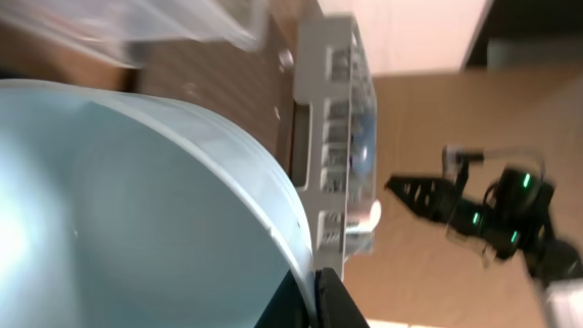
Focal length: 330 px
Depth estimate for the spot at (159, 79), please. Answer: It's roughly 27.0 centimeters from the lens.
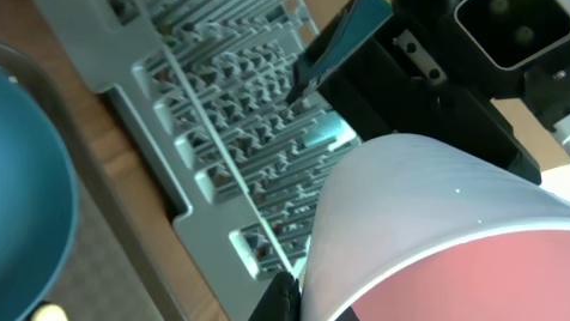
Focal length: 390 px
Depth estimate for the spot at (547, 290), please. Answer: It's roughly 9.5 centimeters from the lens.
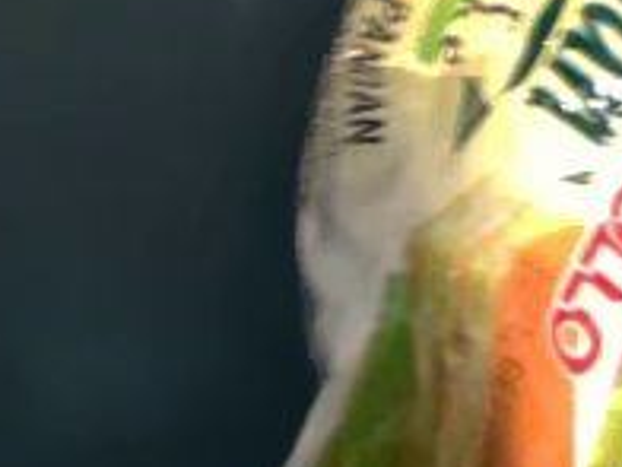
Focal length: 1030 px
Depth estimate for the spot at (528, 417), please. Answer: It's roughly 8.8 centimeters from the lens.
